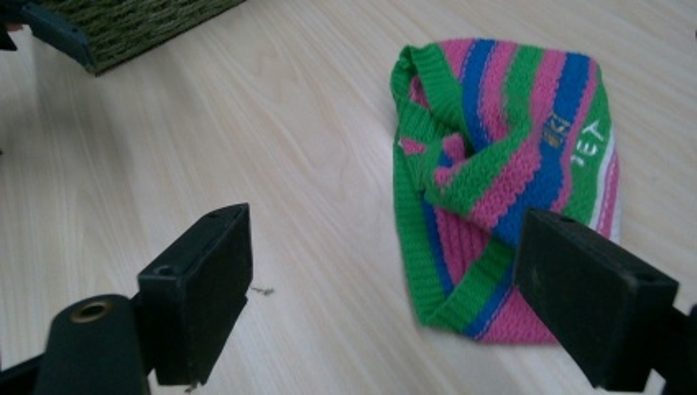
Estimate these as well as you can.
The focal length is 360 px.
What's the depth of the hat at (510,165) in this frame?
A) 392 millimeters
B) 1816 millimeters
C) 182 millimeters
D) 843 millimeters
Answer: C
What's the depth of the spot at pixel (324,150) in this frame?
A) 389 millimeters
B) 254 millimeters
C) 165 millimeters
Answer: B
What's the depth of the spot at pixel (576,167) in this frame?
A) 806 millimeters
B) 309 millimeters
C) 499 millimeters
D) 191 millimeters
Answer: D
What's the depth of the spot at pixel (296,61) in this frame?
A) 149 millimeters
B) 73 millimeters
C) 302 millimeters
Answer: C
What's the depth of the spot at pixel (153,278) in this frame?
A) 30 millimeters
B) 62 millimeters
C) 265 millimeters
D) 128 millimeters
Answer: B
What's the depth of the spot at pixel (209,320) in this frame?
A) 36 millimeters
B) 71 millimeters
Answer: B
Can you tell how far the spot at pixel (43,102) is from the camera?
A) 217 millimeters
B) 336 millimeters
Answer: B
camera to the spot at pixel (323,336) distance pls
A) 36 millimeters
B) 196 millimeters
C) 63 millimeters
D) 111 millimeters
Answer: B
